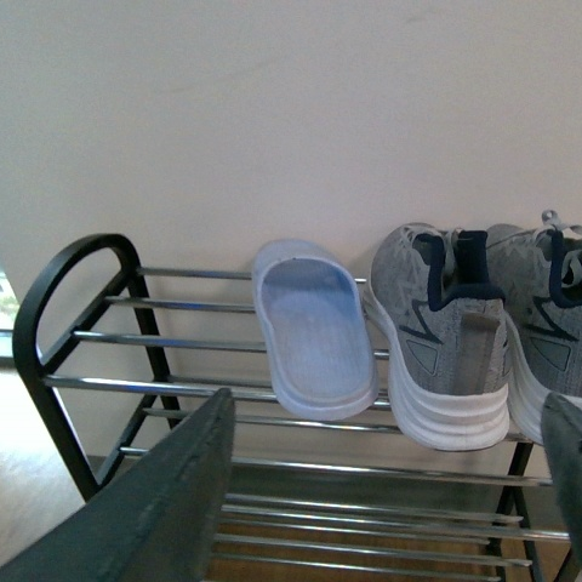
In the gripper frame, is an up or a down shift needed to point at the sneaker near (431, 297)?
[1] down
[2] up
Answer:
[1]
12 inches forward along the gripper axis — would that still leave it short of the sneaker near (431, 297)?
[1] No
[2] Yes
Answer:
[1]
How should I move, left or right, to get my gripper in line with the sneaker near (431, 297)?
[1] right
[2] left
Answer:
[1]
